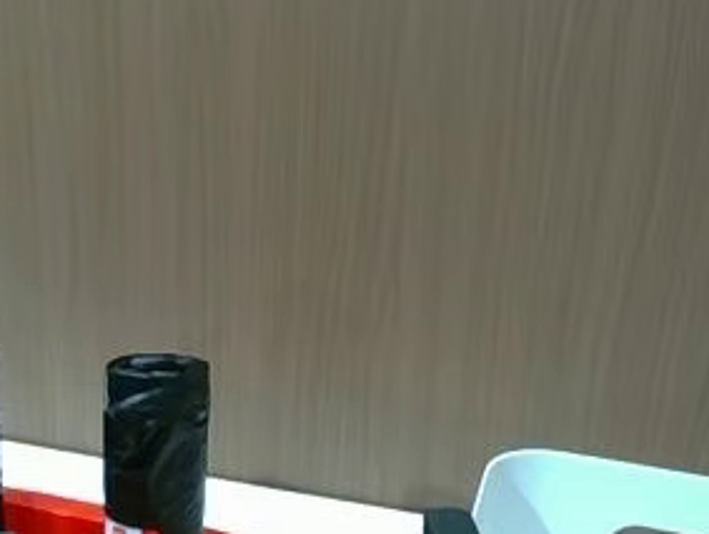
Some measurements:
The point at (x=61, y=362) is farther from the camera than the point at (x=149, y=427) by 0.240 m.
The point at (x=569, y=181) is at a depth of 0.550 m.
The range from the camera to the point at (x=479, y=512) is 0.455 m.
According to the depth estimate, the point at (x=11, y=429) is 0.674 m from the camera.
